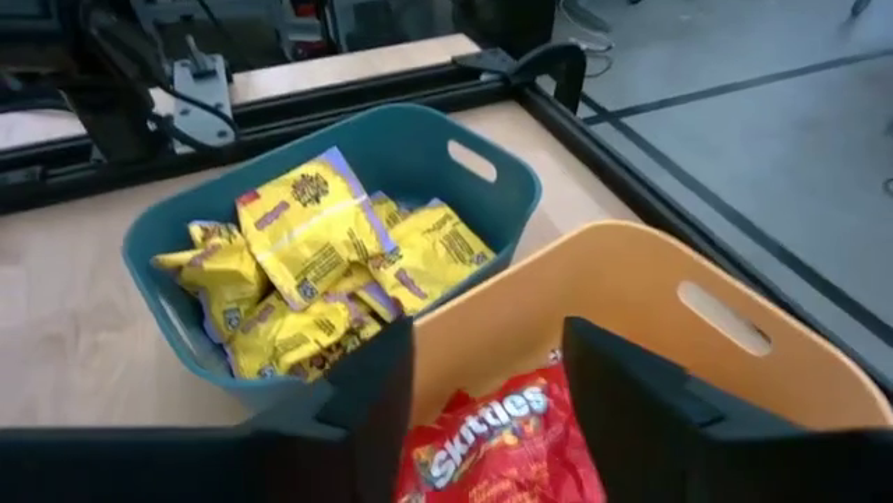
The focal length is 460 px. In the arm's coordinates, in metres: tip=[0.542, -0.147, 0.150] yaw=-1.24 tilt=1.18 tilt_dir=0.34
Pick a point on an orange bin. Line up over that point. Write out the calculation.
Orange bin: at (782, 370)
Spot straight below the gripper: (487, 481)
Error right in the image ≈ 0.132 m
Error up in the image ≈ 0.042 m
Image right, in the arm's axes = (cos(yaw), sin(yaw)) = (cos(-1.24), sin(-1.24)) = (0.325, -0.946)
Image up, in the arm's axes = (-sin(yaw), cos(yaw)) = (0.946, 0.325)
Move = error right × image right + error up × image up = 0.132 × (0.325, -0.946) + 0.042 × (0.946, 0.325) = (0.083, -0.111) m
Target = tip + move = (0.542, -0.147) + (0.083, -0.111) = (0.625, -0.258) m
Length of the move = √(0.083² + (-0.111)²) = 0.139 m
Lined up before the move (within 0.02 m)? 0.139 ≥ 0.02, so no
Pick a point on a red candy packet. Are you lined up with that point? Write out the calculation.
Red candy packet: at (497, 440)
Spot straight below the gripper: (487, 481)
Error right in the image ≈ 0.005 m
Error up in the image ≈ 0.015 m
Image right, in the arm's axes = (cos(yaw), sin(yaw)) = (cos(-1.24), sin(-1.24)) = (0.325, -0.946)
Image up, in the arm's axes = (-sin(yaw), cos(yaw)) = (0.946, 0.325)
Move = error right × image right + error up × image up = 0.005 × (0.325, -0.946) + 0.015 × (0.946, 0.325) = (0.016, 0.000) m
Target = tip + move = (0.542, -0.147) + (0.016, 0.000) = (0.558, -0.147) m
Length of the move = √(0.016² + 0.000²) = 0.016 m
Lined up (within 0.02 m)? 0.016 < 0.02, so yes
